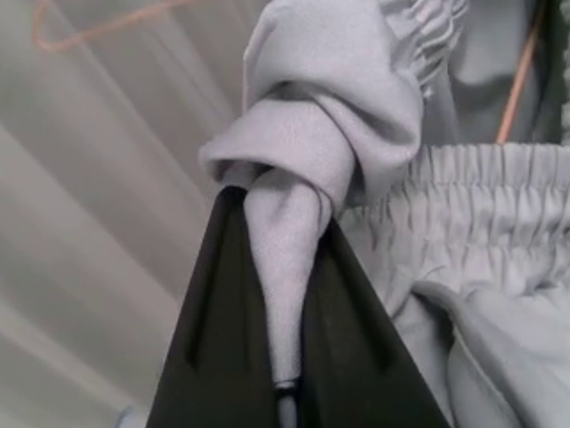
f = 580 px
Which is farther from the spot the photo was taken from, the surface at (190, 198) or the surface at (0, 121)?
the surface at (190, 198)

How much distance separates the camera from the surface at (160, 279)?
approximately 1.33 metres

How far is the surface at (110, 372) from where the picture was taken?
approximately 1.27 metres

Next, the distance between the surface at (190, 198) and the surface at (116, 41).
approximately 0.38 metres

